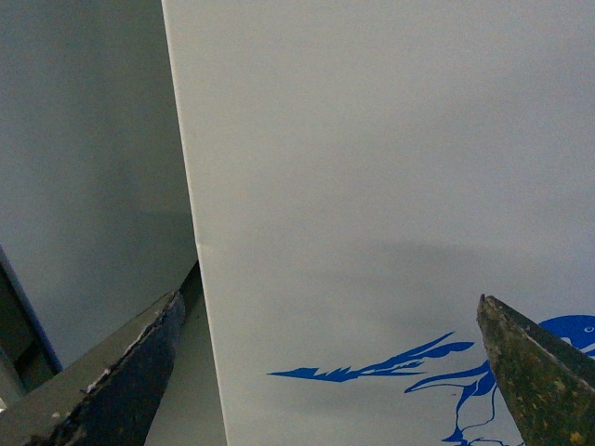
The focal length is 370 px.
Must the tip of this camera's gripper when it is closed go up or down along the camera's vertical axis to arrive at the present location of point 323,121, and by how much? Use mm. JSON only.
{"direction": "up", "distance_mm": 64}

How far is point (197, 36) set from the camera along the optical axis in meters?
0.14

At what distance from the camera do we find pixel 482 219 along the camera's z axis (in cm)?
16.0

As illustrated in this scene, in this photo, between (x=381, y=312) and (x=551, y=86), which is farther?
(x=381, y=312)

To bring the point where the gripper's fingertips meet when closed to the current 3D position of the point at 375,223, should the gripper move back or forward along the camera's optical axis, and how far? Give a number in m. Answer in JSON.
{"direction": "forward", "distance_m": 0.065}

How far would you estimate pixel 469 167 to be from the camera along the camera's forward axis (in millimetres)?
150

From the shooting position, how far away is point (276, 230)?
175mm

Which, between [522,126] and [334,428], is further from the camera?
[334,428]

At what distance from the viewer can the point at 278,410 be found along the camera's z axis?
243 millimetres

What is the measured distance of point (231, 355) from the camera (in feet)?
0.72

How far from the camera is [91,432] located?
6.4 centimetres

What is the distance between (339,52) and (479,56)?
0.05 m

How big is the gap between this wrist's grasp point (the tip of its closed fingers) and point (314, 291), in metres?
0.09

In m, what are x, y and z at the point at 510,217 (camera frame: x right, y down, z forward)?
(0.092, -0.005, 0.158)

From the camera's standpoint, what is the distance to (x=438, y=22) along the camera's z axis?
0.415 feet

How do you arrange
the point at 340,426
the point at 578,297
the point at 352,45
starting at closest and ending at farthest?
the point at 352,45, the point at 578,297, the point at 340,426

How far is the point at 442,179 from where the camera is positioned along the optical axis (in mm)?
153

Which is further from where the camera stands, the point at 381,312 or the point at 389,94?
the point at 381,312

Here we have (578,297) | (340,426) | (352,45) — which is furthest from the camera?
(340,426)

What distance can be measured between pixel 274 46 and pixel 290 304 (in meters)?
0.12

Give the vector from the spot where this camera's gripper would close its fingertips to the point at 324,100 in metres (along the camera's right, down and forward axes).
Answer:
(0.002, -0.071, 0.041)

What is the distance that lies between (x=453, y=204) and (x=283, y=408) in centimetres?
17.0

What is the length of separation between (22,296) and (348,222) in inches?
14.85

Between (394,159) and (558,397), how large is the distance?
0.10m

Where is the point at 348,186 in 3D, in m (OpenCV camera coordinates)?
(0.022, -0.018, 0.159)

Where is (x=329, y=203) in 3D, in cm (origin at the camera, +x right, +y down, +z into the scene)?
(1.4, -1.1, 16.4)
